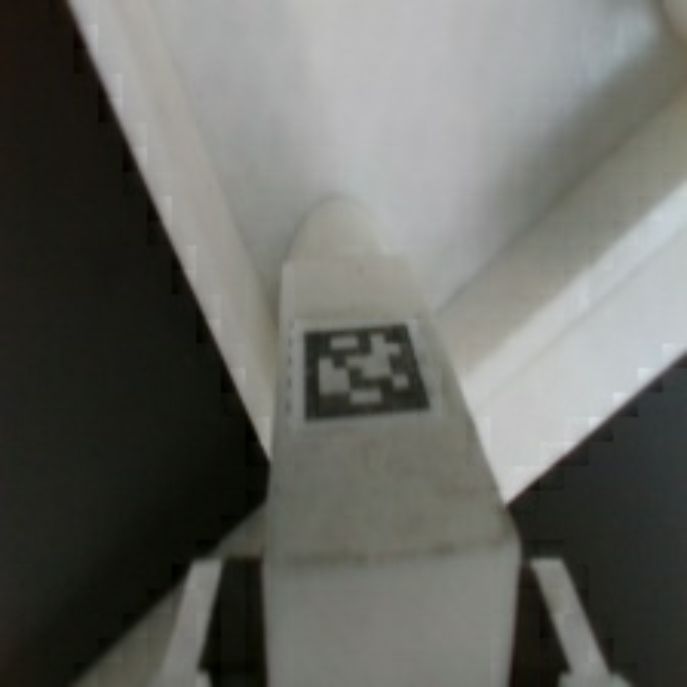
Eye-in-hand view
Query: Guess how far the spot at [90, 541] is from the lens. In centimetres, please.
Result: 16.4 centimetres
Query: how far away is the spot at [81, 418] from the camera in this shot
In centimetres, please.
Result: 15.3 centimetres
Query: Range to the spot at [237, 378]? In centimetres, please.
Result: 12.0 centimetres
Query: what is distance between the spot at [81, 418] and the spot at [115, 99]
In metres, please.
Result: 0.074 metres
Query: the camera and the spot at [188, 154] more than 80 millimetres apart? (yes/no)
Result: Yes
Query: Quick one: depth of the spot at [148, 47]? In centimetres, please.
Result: 11.4 centimetres
